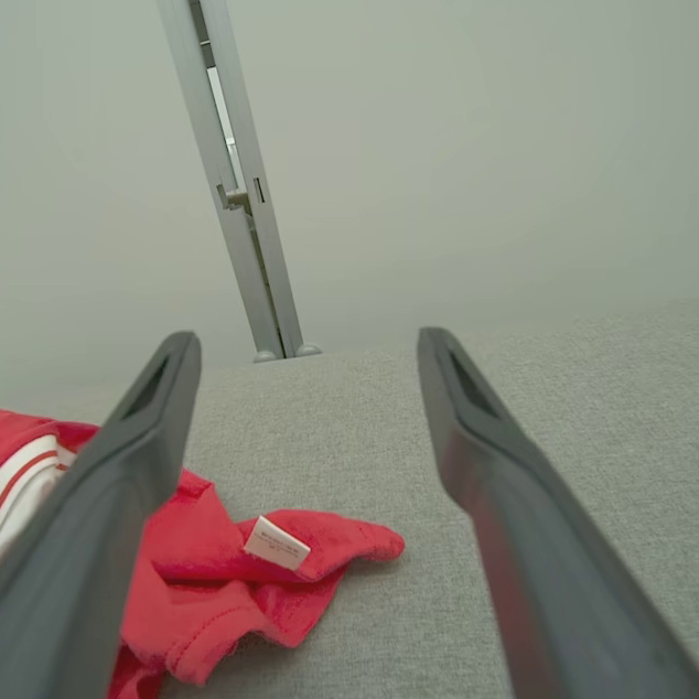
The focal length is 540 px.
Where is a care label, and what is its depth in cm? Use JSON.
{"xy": [271, 542], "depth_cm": 24.6}
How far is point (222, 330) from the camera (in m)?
0.856
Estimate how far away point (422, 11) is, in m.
0.654
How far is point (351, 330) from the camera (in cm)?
83.0
